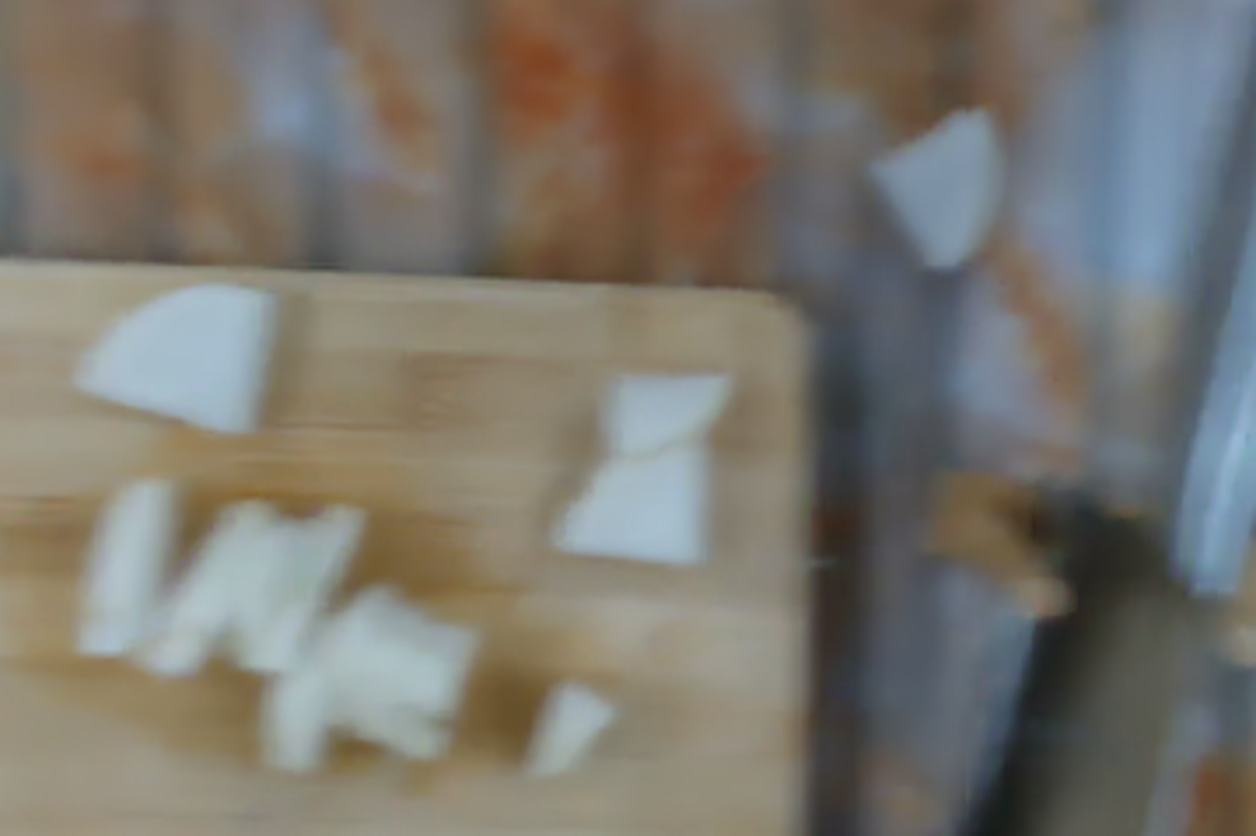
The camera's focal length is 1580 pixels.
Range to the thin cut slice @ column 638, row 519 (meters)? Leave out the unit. 0.392
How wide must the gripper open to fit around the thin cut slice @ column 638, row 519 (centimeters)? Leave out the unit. 3.4
